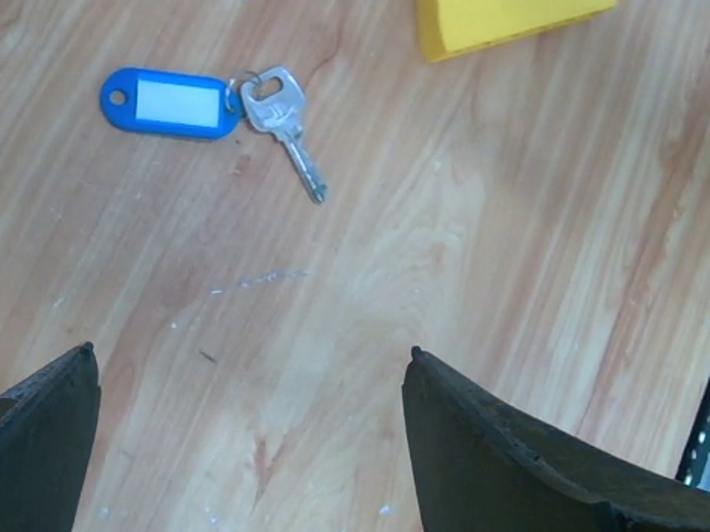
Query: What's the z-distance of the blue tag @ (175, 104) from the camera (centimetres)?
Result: I'd say 23.0 cm.
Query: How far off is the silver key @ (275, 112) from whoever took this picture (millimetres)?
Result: Roughly 245 mm from the viewpoint.
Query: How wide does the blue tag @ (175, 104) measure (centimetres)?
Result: About 2.2 cm, judging by the image.
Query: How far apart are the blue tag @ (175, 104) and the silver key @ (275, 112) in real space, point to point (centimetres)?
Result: Approximately 3.8 cm.
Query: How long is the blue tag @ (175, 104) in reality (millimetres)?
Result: 49 mm end to end.
